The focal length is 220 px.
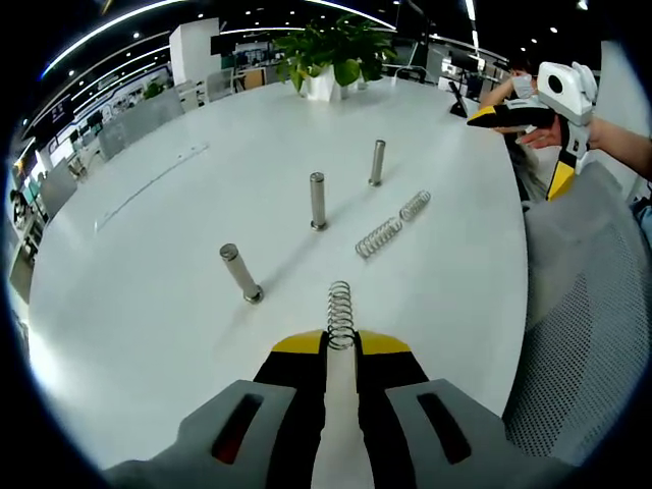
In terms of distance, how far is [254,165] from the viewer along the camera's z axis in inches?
11.57

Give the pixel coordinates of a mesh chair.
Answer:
[591,337]

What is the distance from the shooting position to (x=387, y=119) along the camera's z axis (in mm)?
460

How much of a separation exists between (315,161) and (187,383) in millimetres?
304

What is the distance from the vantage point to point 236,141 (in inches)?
14.42

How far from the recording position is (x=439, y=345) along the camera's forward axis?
132 mm

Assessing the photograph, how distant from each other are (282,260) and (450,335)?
0.153m

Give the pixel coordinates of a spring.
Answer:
(341,309)

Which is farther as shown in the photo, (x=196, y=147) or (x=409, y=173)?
(x=196, y=147)

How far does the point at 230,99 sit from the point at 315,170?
0.838 m

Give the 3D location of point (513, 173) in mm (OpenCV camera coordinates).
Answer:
(388, -139, 335)

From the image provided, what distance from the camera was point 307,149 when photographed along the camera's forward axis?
0.328 metres

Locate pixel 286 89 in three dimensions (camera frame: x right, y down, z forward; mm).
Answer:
(-221, -673, 794)

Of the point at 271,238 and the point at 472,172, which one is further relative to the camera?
the point at 472,172

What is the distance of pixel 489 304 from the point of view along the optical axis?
0.499 feet

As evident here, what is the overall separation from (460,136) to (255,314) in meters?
0.577

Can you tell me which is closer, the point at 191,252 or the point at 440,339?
the point at 440,339

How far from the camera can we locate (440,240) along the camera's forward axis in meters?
0.201

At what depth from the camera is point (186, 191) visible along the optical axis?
0.257 metres
